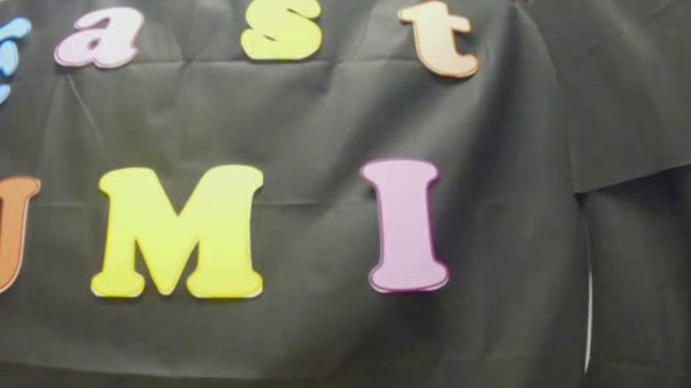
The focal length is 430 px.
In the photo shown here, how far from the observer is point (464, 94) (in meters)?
0.986

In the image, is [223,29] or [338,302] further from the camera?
[223,29]

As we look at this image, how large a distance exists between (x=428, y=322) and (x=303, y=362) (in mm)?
271

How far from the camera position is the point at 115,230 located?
79.2 centimetres

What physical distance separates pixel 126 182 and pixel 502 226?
825 millimetres

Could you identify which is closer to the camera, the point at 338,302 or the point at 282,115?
the point at 338,302

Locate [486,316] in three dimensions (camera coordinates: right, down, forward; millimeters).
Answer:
(307, 282, 835)

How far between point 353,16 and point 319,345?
3.008 feet

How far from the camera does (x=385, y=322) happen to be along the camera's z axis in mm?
806

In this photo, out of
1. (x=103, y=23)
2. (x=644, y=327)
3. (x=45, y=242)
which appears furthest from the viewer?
(x=103, y=23)

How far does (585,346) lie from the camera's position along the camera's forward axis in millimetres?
812

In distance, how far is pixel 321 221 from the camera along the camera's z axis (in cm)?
85.8

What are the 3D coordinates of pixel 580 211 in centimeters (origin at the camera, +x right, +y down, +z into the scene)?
(57.1, 2.3, 92.0)

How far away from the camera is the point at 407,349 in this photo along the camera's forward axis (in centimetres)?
79.5

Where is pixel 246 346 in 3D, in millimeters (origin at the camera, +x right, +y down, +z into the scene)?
(-193, 334, 762)

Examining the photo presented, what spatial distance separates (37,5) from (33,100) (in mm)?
444

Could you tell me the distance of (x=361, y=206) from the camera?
87.6cm

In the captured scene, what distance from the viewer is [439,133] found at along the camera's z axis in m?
0.941

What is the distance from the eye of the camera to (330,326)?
2.598 feet

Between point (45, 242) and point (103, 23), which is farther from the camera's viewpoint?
point (103, 23)

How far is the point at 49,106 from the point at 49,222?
1.114 feet

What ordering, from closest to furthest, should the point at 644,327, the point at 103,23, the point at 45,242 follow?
the point at 644,327 → the point at 45,242 → the point at 103,23

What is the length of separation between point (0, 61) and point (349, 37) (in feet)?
3.179
